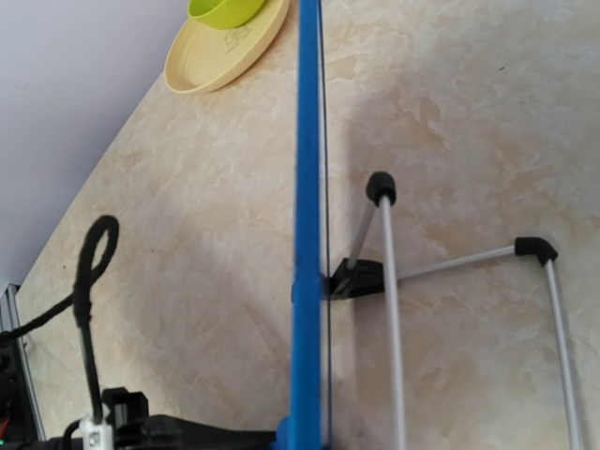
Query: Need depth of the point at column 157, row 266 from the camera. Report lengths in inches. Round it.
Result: It's roughly 19 in from the lens.
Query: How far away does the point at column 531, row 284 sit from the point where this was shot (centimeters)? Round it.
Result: It's about 25 cm away.
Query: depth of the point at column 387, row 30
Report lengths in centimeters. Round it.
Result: I'd say 41 cm.
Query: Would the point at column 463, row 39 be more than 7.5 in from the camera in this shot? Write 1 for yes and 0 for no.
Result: 1
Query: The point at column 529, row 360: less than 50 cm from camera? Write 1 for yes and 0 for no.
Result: 1
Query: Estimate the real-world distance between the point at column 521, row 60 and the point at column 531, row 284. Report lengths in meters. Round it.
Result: It's about 0.16 m.
